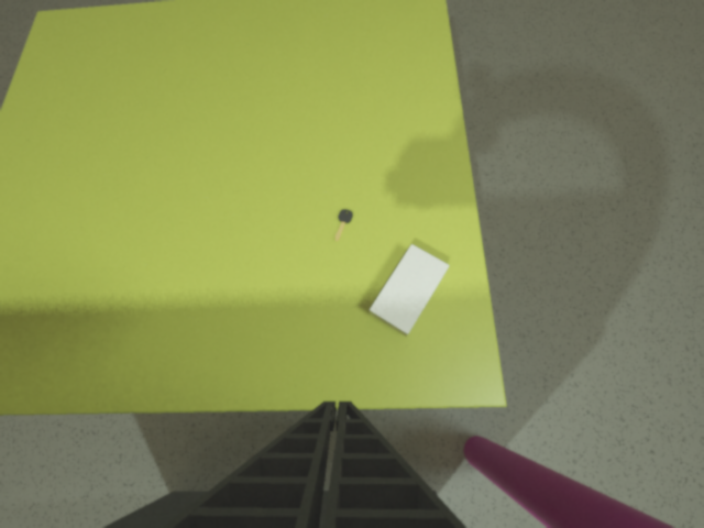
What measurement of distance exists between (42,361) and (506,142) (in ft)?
5.064

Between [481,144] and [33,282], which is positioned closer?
[33,282]

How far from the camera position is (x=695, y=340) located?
45.38 inches

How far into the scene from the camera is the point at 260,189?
534 millimetres

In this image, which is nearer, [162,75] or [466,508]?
[162,75]

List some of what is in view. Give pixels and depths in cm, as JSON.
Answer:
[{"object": "key", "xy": [343, 220], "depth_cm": 50.4}, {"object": "block", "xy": [408, 289], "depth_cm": 44.1}]

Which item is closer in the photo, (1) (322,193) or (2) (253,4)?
(1) (322,193)

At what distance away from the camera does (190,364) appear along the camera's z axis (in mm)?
456

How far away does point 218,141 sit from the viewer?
0.568 meters

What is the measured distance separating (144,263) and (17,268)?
0.627 ft

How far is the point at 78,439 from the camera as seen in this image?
3.859 feet

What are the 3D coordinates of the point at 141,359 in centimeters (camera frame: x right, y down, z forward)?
(-27.3, 12.3, 46.3)

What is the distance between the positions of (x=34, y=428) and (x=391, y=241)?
144.3 cm

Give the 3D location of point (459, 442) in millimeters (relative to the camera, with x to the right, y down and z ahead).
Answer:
(331, 551, 1101)

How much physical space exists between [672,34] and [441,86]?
5.753ft

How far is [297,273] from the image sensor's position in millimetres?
487

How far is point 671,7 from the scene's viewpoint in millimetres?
1614

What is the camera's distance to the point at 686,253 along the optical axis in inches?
49.06
